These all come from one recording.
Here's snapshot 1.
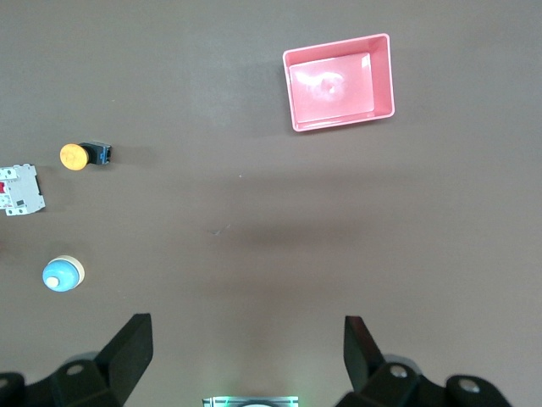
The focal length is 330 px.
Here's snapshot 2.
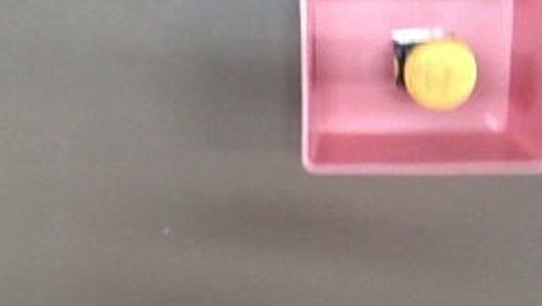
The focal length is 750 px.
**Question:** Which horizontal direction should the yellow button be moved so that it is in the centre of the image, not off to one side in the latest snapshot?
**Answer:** Left

